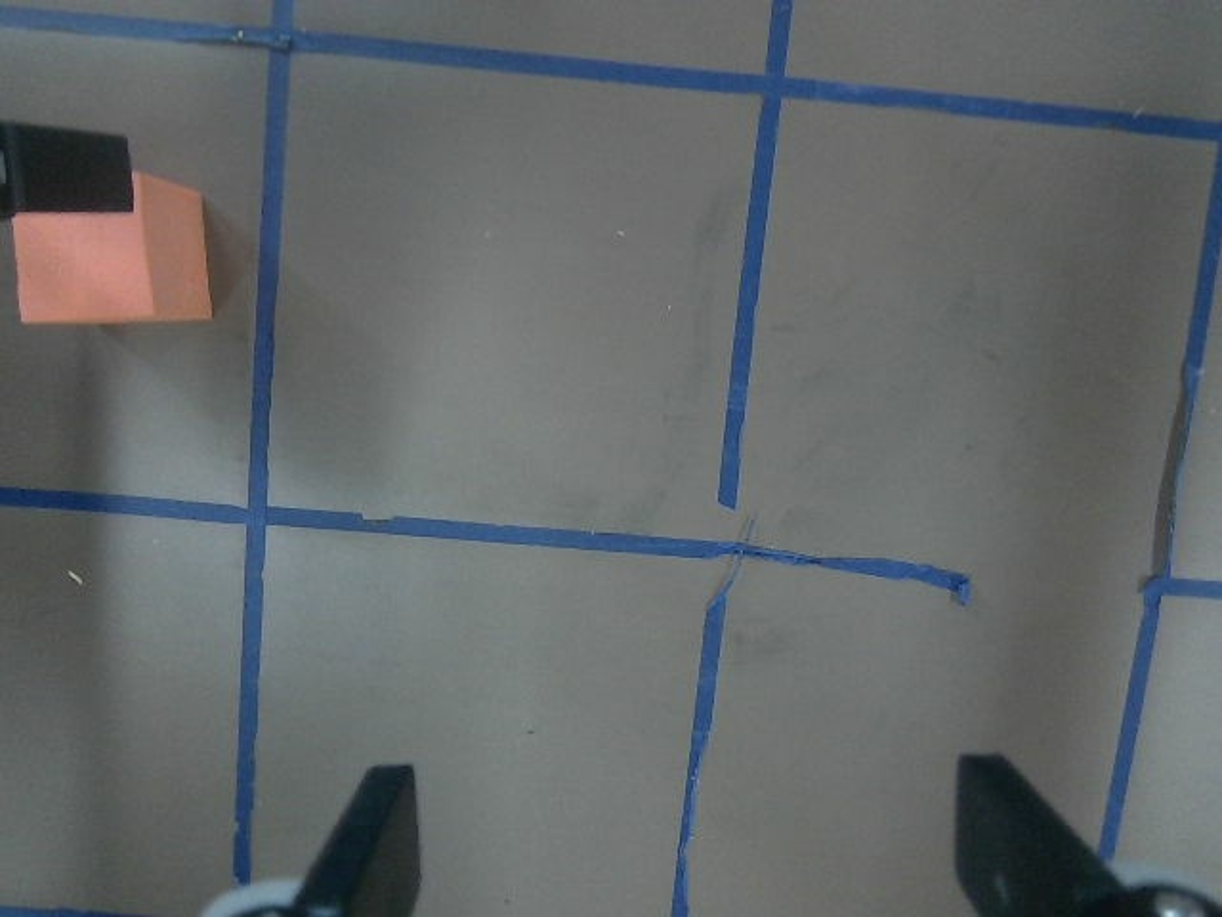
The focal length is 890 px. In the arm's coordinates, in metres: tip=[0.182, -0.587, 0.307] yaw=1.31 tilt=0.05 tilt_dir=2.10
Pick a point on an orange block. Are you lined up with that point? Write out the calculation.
Orange block: pixel (90, 268)
Spot straight below the gripper: (623, 531)
Error right in the picture ≈ -0.231 m
Error up in the picture ≈ 0.130 m
Picture right, in the arm's axes = (cos(yaw), sin(yaw)) = (cos(1.31), sin(1.31)) = (0.258, 0.966)
Picture up, in the arm's axes = (-sin(yaw), cos(yaw)) = (-0.966, 0.258)
Move = error right × picture right + error up × picture up = -0.231 × (0.258, 0.966) + 0.130 × (-0.966, 0.258) = (-0.185, -0.190) m
Target = tip + move = (0.182, -0.587) + (-0.185, -0.190) = (-0.003, -0.777) m
Length of the move = √((-0.185)² + (-0.190)²) = 0.265 m
Lined up (within 0.02 m)? 0.265 ≥ 0.02, so no
